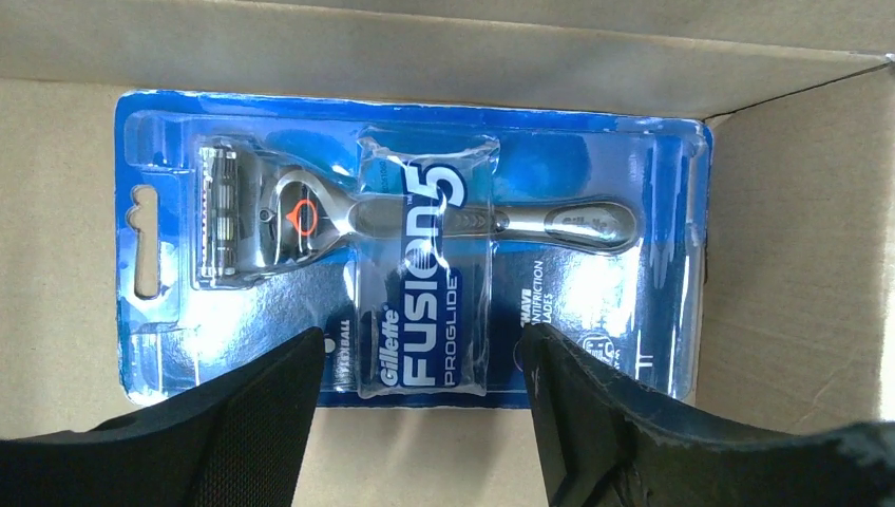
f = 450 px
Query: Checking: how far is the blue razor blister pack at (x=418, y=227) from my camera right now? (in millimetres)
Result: Estimated at 145 mm.
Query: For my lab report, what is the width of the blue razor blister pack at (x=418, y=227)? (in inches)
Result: roughly 3.9 in
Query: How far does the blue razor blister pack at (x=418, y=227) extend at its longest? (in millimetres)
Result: Around 199 mm long.
